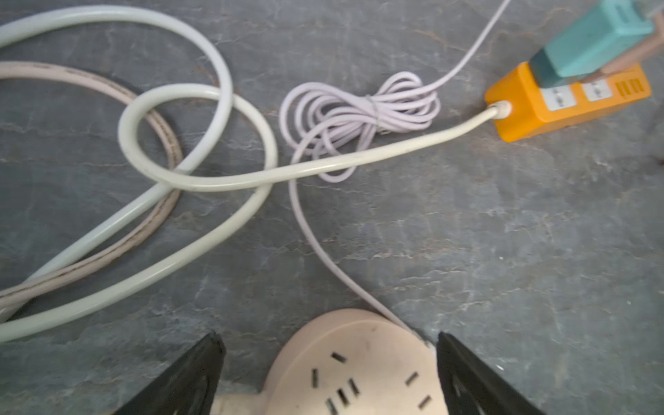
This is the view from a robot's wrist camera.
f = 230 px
Depth of the round pink socket at <359, 369> from the viewer in inches? Roughly is fine.
4 inches.
Must the jaws be moved left so they line up with the round pink socket at <359, 369>? Reply YES or NO.
NO.
What's the end-effector-frame vertical offset between the gripper's line and the round pink socket at <359, 369> in inches? Roughly is fine.
Down: 1 inch.
